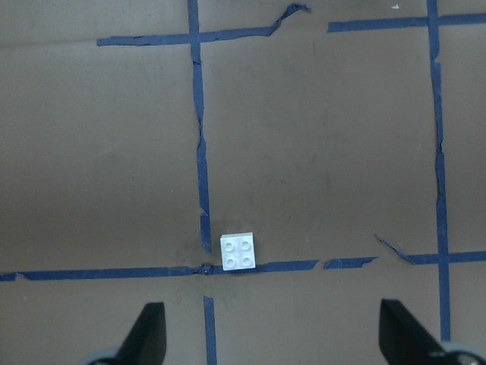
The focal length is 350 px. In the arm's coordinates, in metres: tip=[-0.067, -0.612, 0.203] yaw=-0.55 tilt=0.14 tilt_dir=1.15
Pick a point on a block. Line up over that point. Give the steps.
Block: pixel (237, 246)
Spot straight below the gripper: (260, 243)
Gap right in the picture ≈ -0.023 m
Gap up in the picture ≈ 0.000 m
Picture right, in the arm's axes = (cos(yaw), sin(yaw)) = (cos(-0.55), sin(-0.55)) = (0.853, -0.523)
Picture up, in the arm's axes = (-sin(yaw), cos(yaw)) = (0.523, 0.853)
Move = gap right × picture right + gap up × picture up = -0.023 × (0.853, -0.523) + 0.000 × (0.523, 0.853) = (-0.020, 0.012) m
Goal = tip + move = (-0.067, -0.612) + (-0.020, 0.012) = (-0.087, -0.600) m
Length of the move = √((-0.020)² + 0.012²) = 0.023 m
Lined up already (within 0.02 m)? 0.023 ≥ 0.02, so no
